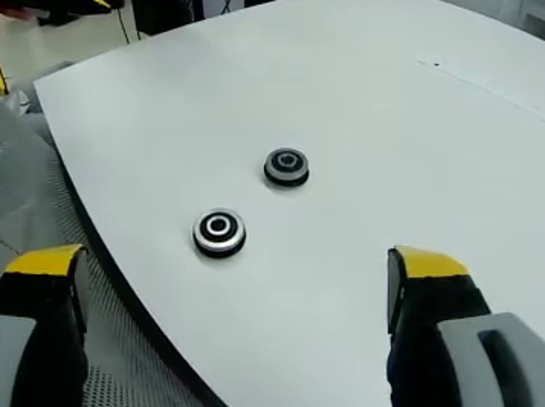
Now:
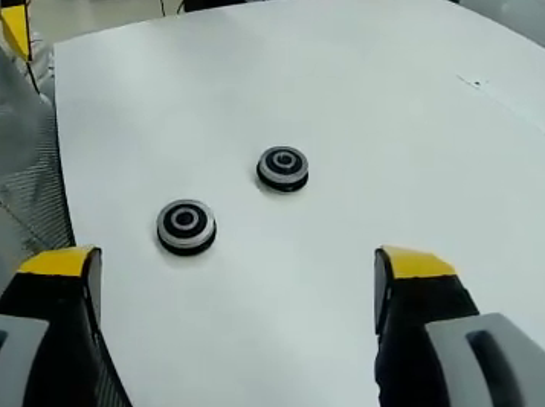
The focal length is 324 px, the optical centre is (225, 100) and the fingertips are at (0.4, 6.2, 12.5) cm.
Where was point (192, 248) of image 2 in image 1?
[227, 251]
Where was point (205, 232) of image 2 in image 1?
[237, 235]
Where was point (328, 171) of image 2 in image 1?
[324, 164]
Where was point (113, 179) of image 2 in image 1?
[135, 201]
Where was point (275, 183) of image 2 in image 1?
[281, 181]
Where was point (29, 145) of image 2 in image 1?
[24, 181]
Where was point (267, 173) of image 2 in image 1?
[274, 172]
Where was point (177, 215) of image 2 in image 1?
[211, 223]
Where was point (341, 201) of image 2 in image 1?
[341, 189]
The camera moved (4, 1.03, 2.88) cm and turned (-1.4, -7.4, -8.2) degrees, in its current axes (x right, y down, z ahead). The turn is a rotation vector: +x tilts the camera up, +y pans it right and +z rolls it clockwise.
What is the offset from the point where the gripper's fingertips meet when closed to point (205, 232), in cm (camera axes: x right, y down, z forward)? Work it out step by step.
Same point in image 1: (237, 235)
Lens distortion: small
Corrected for the turn = (237, 235) rotated by (1.4, 7.4, 8.2) degrees = (260, 230)
Parallax in x = 260 - 205 = 55 px
Pixels from centre = 260 - 225 = 35 px
Depth = (focal length · move right - pixels from centre · move ahead) / parallax = (324 · 4 - 35 · 2.88) / 55 = (1296 - 100.8) / 55 = 1195.2 / 55 = 21.7 cm
Right of the camera ≈ -1.4 cm
Down from the camera ≈ 9.4 cm
Offset = (right, down, depth) - fingertips = (-1.4, 9.4, 21.7) - (0.4, 6.2, 12.5) = (-1.8, 3.2, 9.2) cm
Between the fingers? no
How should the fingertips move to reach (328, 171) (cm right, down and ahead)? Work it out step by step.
Same point in image 1: (324, 164)
Lens distortion: small
Corrected for the turn = (324, 164) rotated by (1.4, 7.4, 8.2) degrees = (361, 176)
Parallax in x = 361 - 328 = 33 px
Pixels from centre = 361 - 225 = 136 px
Depth = (focal length · move right - pixels from centre · move ahead) / parallax = (324 · 4 - 136 · 2.88) / 33 = (1296 - 391.68) / 33 = 904.32 / 33 = 27.4 cm
Right of the camera ≈ 9.3 cm
Down from the camera ≈ 6.3 cm
Offset = (right, down, depth) - fingertips = (9.3, 6.3, 27.4) - (0.4, 6.2, 12.5) = (8.9, 0.1, 14.9) cm
Between the fingers? no
